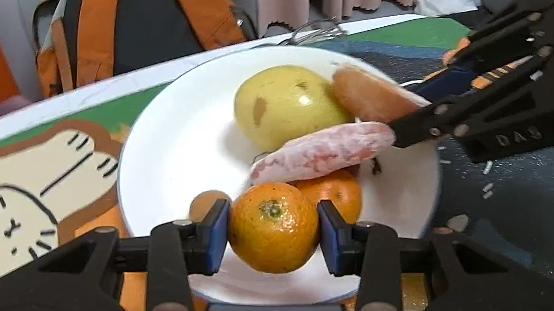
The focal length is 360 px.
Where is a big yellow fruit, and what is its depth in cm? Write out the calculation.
Location: (282, 103)
Edge pixels: (237, 122), (330, 87)
Apparent size = sqrt((330 - 237)**2 + (122 - 87)**2) = 99 px
Real size ~ 6.5 cm
Depth = focal length * real size / apparent size = 360 * 6.5 / 99 = 23.6 cm
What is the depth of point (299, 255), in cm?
13.6
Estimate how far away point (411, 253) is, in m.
0.098
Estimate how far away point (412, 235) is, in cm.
17.6
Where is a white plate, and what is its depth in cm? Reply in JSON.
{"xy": [186, 146], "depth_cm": 25.7}
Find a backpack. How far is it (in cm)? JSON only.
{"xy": [138, 4], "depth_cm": 51.8}
